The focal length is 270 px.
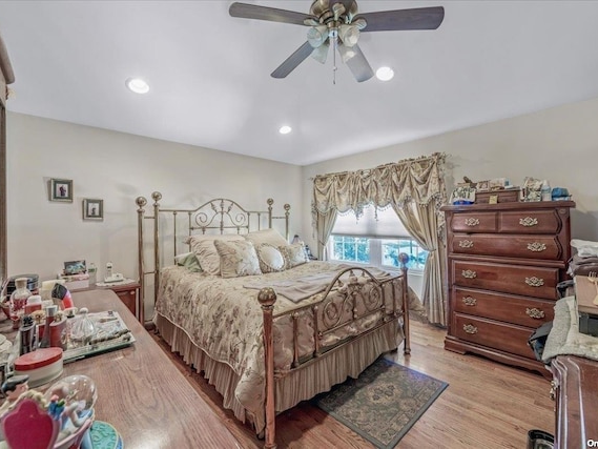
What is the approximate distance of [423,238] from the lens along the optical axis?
3311 mm

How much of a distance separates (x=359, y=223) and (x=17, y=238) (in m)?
3.95

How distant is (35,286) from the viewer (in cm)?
169

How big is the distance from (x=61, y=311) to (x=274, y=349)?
1042mm

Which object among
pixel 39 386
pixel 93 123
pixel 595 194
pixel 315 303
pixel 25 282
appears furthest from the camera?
pixel 93 123

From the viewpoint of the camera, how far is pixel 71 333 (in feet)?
3.66

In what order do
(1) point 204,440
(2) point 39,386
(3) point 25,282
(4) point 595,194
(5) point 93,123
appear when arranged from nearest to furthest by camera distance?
(1) point 204,440 < (2) point 39,386 < (3) point 25,282 < (4) point 595,194 < (5) point 93,123

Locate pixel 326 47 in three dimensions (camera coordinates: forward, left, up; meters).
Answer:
(1.60, -0.17, 1.06)

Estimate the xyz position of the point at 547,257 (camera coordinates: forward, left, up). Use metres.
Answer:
(2.11, -2.04, -0.27)

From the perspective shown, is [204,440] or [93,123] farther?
[93,123]

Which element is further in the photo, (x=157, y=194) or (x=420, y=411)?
(x=157, y=194)

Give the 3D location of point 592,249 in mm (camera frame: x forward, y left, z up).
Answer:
(1817, -2098, -179)

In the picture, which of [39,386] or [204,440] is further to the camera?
[39,386]

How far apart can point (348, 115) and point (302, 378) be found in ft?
8.70

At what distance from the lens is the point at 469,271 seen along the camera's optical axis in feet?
8.29

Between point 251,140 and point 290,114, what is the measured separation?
82cm

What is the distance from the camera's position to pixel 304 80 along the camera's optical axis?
2.51m

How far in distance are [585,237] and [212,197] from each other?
419 centimetres

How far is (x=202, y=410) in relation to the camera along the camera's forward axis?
728 millimetres

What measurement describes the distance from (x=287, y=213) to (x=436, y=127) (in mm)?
2359

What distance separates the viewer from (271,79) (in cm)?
249

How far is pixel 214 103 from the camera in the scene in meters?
2.82

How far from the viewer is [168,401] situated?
0.76m
